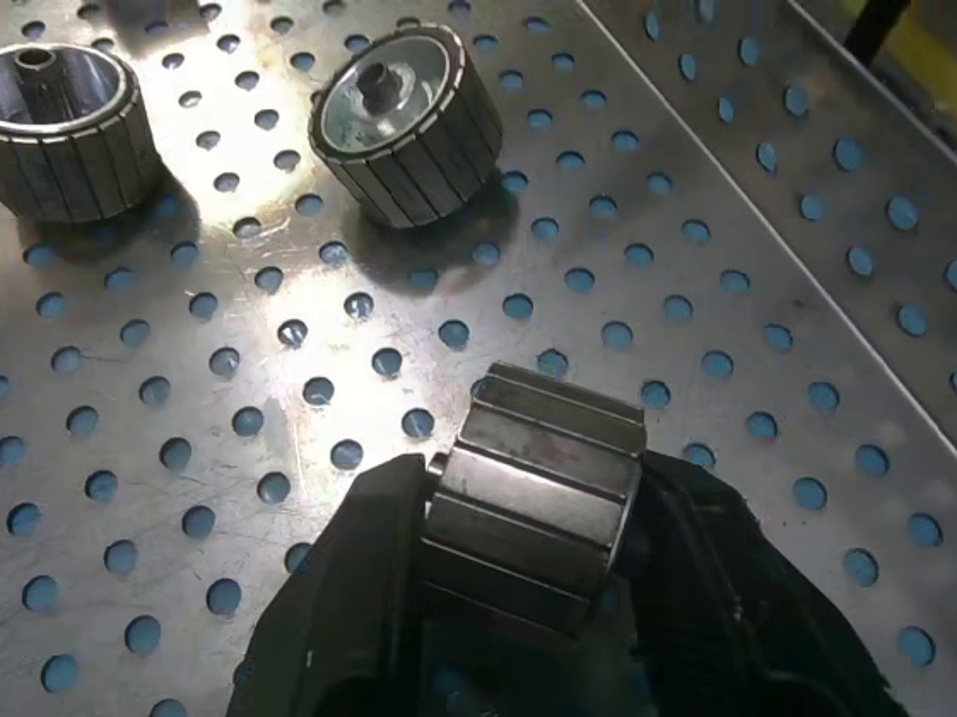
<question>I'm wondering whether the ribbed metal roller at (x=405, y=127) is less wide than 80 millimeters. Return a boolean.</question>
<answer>true</answer>
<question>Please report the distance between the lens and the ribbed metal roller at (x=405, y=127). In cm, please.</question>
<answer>12.4 centimeters</answer>
